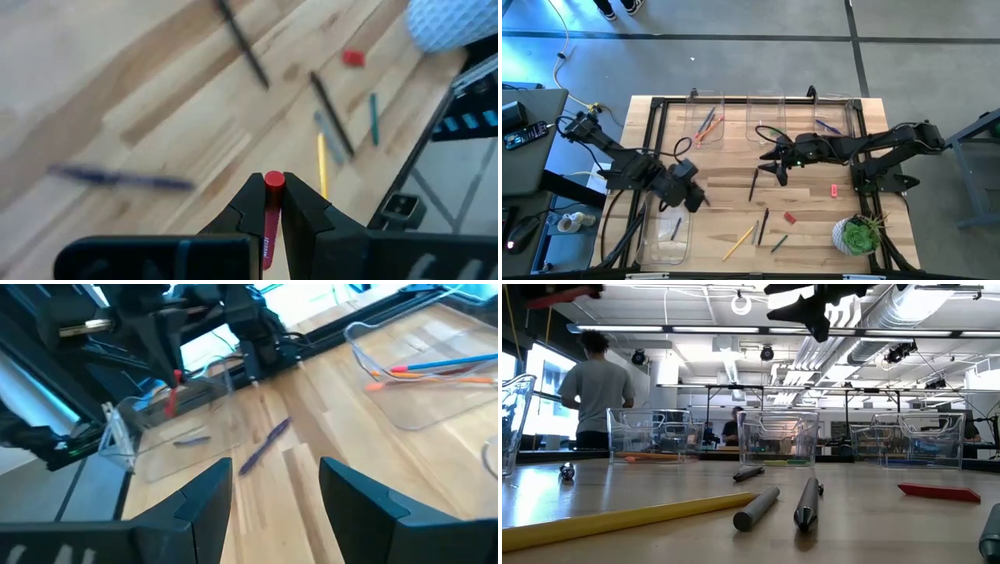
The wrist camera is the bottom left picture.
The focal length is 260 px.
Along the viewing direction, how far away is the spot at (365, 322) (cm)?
56.1 cm
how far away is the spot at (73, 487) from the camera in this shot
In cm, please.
216.1 cm
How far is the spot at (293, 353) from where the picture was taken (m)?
0.550 m
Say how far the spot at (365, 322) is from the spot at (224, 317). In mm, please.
316 mm
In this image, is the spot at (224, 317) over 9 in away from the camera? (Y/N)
Y
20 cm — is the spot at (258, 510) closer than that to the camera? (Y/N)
N
